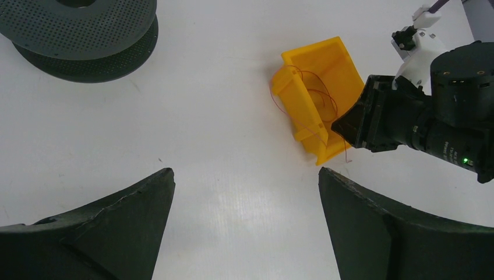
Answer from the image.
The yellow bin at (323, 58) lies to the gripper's right.
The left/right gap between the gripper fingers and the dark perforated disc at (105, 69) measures 21.4 cm to the left.
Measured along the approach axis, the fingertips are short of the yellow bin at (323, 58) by 32.1 cm.
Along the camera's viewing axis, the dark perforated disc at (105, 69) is 37.0 cm out.
